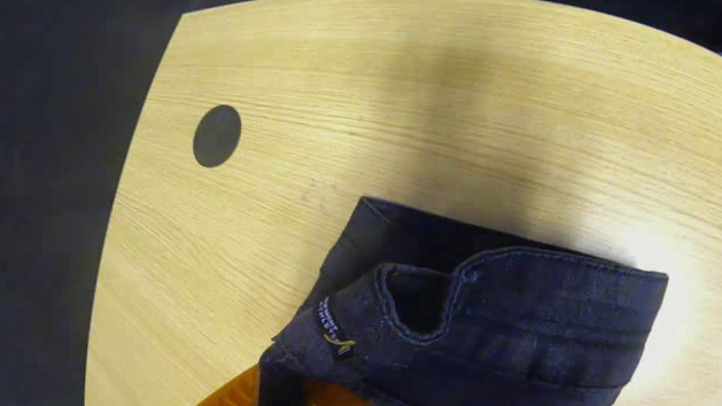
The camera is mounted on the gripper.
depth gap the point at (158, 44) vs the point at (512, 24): 5 inches
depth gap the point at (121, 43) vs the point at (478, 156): 3 inches
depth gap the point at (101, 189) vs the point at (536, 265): 6 inches
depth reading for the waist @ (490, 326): 5 inches
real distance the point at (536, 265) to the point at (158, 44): 14 inches
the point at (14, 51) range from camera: 6 inches
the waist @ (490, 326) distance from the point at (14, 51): 15 inches
